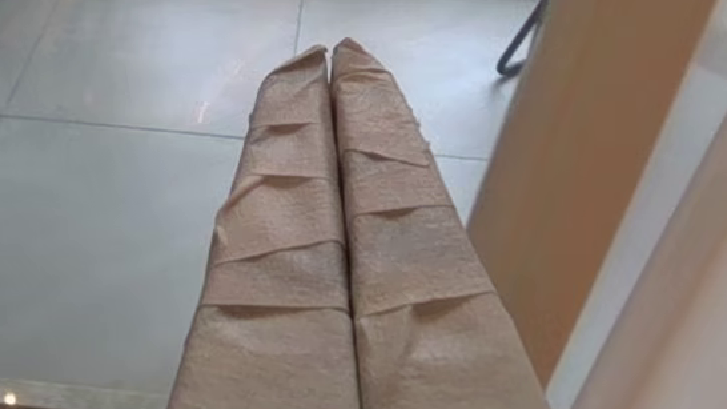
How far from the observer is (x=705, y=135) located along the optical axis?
53.1cm

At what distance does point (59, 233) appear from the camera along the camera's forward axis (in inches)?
58.89

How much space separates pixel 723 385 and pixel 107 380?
3.013 feet

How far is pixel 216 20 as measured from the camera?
1.885m

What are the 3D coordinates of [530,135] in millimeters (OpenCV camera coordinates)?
(92, -39, 498)

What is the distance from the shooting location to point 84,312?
4.615ft

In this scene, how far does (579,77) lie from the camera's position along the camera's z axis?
1.529 ft

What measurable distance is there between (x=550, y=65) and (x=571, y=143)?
5.3 centimetres

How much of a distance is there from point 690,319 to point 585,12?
327mm

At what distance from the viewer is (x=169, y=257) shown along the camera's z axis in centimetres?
148.9

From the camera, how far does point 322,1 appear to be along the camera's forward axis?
77.17 inches

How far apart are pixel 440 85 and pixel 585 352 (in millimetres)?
1211

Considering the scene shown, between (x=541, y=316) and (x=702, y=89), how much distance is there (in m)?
0.199

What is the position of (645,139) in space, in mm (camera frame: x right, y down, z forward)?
(161, -38, 517)

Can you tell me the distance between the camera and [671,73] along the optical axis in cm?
48.3

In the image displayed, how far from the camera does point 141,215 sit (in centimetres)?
153.9

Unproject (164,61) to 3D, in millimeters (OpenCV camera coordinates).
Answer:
(-431, -301, 1784)
